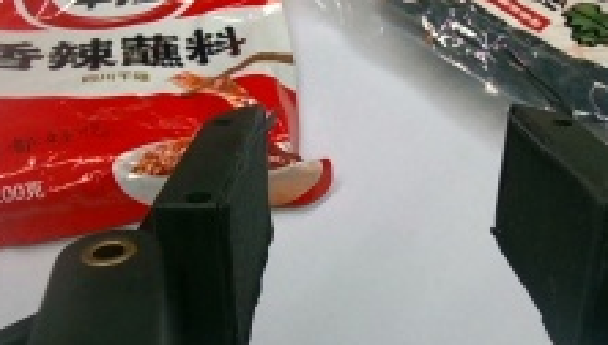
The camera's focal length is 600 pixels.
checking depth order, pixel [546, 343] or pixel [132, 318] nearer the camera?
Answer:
Pixel [132, 318]
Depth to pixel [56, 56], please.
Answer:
26.1 centimeters
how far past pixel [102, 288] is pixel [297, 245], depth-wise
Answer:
14.2 centimeters
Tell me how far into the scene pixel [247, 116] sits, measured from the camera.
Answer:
11.3 centimeters
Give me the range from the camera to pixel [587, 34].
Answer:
26.3 centimeters
